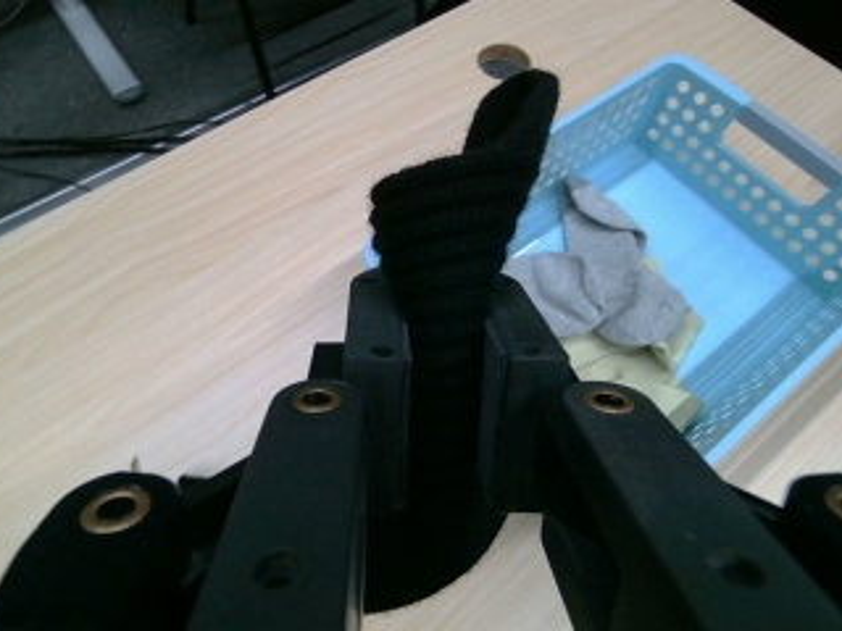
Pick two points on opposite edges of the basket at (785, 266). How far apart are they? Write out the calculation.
Real size ~ 21.2 cm
Opposite edges: (585, 107), (826, 353)
Size in pixels = sqrt((826 - 585)**2 + (353 - 107)**2) = 344 px
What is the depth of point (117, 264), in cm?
42.3
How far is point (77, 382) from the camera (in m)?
0.382
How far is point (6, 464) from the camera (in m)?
0.358
